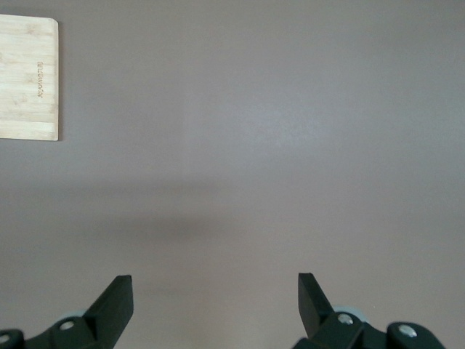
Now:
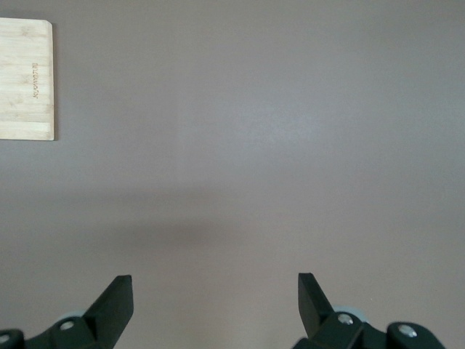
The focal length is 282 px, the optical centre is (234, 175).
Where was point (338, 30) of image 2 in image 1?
[349, 36]
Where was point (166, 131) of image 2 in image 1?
[172, 134]
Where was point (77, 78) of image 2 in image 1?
[82, 78]
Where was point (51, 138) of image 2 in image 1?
[56, 138]
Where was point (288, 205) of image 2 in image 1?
[293, 211]
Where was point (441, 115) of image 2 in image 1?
[449, 123]
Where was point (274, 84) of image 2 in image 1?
[282, 89]
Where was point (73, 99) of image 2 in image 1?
[78, 99]
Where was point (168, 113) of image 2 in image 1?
[175, 115]
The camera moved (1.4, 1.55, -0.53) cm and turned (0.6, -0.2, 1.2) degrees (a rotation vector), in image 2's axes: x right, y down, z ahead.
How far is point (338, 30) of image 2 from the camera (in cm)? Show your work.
Same point in image 1: (349, 36)
Lens distortion: small
With the camera's turn undone = (349, 36) rotated by (-0.6, 0.2, -1.2) degrees = (347, 37)
Parallax in x = 347 − 338 = 9 px, too small to triangulate
Depth ≈ 57.9 cm
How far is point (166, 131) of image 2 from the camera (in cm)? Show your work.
Same point in image 1: (172, 134)
Lens distortion: small
With the camera's turn undone = (172, 134) rotated by (-0.6, 0.2, -1.2) degrees = (172, 138)
Parallax in y = 138 − 131 = 7 px, too small to triangulate
Depth ≈ 59.6 cm
